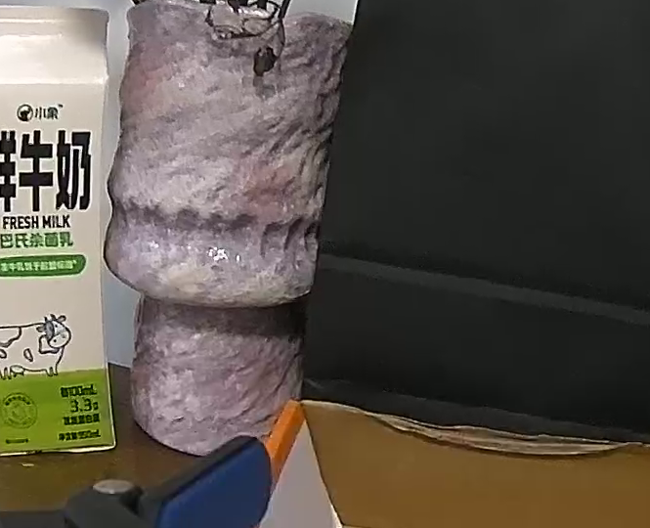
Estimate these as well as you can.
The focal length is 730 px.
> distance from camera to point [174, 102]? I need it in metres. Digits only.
0.339
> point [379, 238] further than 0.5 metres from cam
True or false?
false
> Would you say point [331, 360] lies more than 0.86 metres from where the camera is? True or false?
false
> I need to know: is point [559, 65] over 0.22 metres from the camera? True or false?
true
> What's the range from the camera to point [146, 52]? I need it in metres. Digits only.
0.344
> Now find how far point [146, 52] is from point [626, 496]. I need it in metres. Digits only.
0.312
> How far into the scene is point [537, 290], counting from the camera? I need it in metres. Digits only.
0.324
